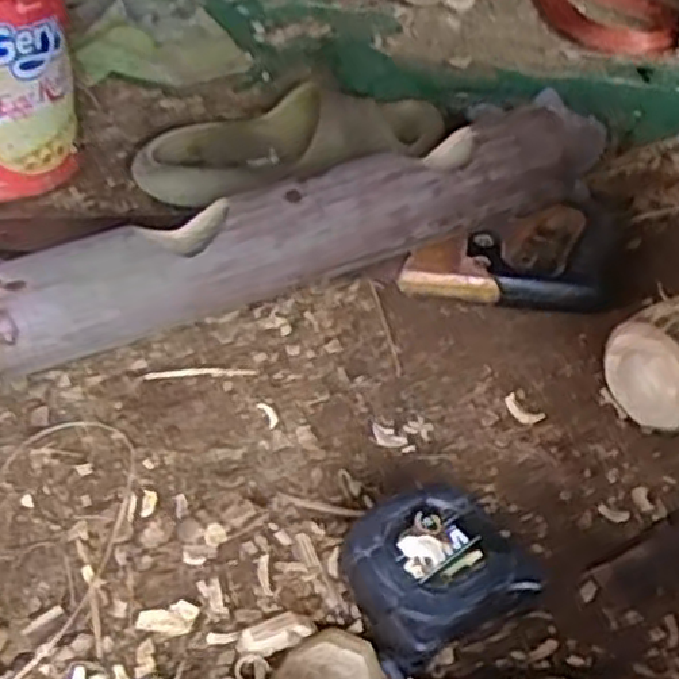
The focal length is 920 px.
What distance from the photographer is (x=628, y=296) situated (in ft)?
2.163

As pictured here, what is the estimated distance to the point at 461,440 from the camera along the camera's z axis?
56.0cm

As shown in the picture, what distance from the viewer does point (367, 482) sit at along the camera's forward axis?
1.727 feet

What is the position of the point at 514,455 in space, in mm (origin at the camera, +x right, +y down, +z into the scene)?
(106, 70, 554)

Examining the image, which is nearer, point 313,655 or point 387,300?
point 313,655

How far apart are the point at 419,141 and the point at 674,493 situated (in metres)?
0.355

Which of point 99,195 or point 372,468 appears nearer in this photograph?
point 372,468

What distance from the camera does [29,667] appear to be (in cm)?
43.3

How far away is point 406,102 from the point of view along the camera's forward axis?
80.8 cm

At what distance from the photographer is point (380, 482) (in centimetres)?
52.8

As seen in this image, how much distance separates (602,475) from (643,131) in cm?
40.1

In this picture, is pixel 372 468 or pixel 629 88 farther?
pixel 629 88

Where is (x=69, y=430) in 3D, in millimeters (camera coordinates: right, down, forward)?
(-157, 54, 541)

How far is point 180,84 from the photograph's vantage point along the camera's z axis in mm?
851

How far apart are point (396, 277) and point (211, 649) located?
306 mm

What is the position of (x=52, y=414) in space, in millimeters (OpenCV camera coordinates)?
(-169, 45, 547)

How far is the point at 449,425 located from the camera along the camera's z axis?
1.867 ft

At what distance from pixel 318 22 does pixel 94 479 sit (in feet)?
2.008

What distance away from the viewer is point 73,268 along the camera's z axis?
1.782 ft

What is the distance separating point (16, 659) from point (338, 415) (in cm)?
22.7

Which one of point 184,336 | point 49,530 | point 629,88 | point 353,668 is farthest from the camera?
point 629,88

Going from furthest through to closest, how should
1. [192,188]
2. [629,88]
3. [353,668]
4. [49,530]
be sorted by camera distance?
1. [629,88]
2. [192,188]
3. [49,530]
4. [353,668]

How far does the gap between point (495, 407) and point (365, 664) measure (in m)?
0.208
